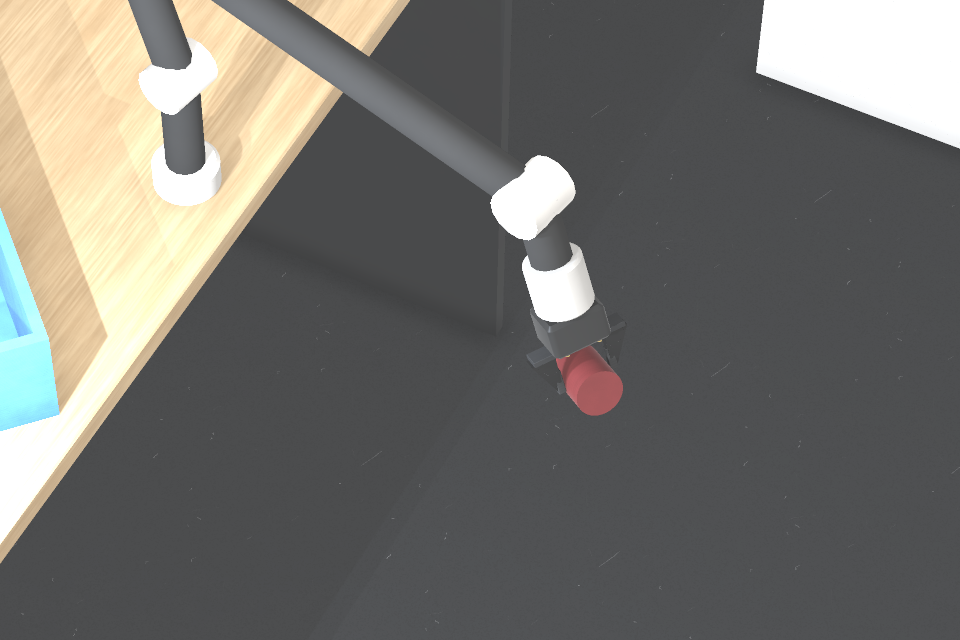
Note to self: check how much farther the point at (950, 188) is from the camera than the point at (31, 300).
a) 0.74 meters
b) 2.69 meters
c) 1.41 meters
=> c
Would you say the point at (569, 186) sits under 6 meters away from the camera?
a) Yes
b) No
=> a
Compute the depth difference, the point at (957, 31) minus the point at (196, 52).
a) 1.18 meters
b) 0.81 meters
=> a
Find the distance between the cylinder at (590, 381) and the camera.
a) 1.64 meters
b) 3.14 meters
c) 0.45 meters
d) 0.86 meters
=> b
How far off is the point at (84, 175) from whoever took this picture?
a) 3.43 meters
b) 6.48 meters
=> a
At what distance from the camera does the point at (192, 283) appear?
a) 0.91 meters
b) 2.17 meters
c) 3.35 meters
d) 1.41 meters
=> c
